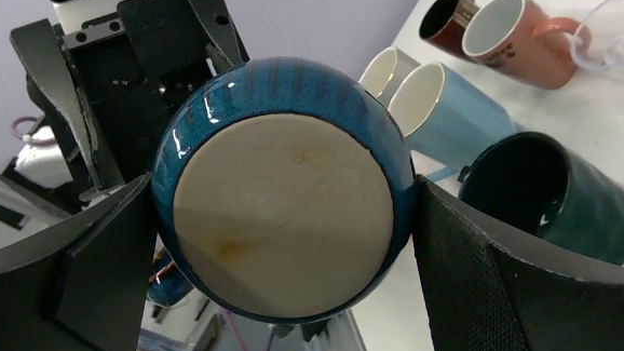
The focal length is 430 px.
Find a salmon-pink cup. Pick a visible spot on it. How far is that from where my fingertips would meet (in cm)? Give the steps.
Where the fingertips would meet: at (283, 173), depth: about 14.9 cm
Salmon-pink cup: at (510, 37), depth: about 35.6 cm
Ahead = object depth - fingertip depth = 35.6 - 14.9 = 20.7 cm
Right of the fingertips: about 18.9 cm
Down from the fingertips: about -9.0 cm
Total distance = sqrt(ahead^2 + right^2 + down^2) = sqrt(20.7^2 + 18.9^2 + (-9.0)^2) = 29.4 cm
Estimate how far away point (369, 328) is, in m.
0.470
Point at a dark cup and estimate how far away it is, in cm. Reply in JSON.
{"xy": [527, 180], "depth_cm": 32.2}
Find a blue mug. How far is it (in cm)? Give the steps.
Position in the image: (284, 186)
Edge pixels: (176, 116), (390, 264)
Size in pixels = sqrt((390 - 176)^2 + (264 - 116)^2) = 260 px
Physical size: about 7.2 cm
Depth = focal length * physical size / size in pixels = 430 * 7.2 / 260 = 11.9 cm
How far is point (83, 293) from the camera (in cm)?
8.7
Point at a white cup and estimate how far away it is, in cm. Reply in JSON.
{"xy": [382, 77], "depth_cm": 50.7}
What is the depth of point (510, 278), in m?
0.078
